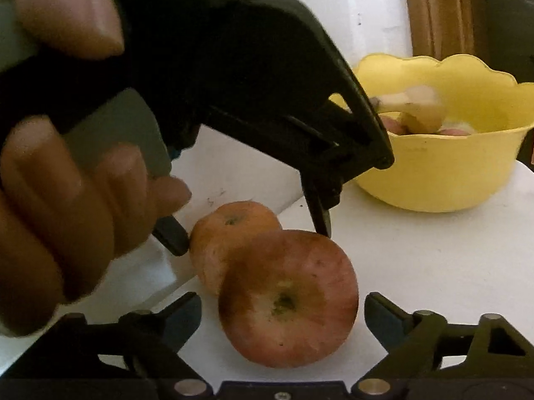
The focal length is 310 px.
1. Give me the width of the apple near x=289, y=291, please.
a: 7 centimetres b: 4 centimetres c: 2 centimetres
a
2. Farther one, the yellow bowl or the apple near x=289, y=291?
a: the apple b: the yellow bowl
b
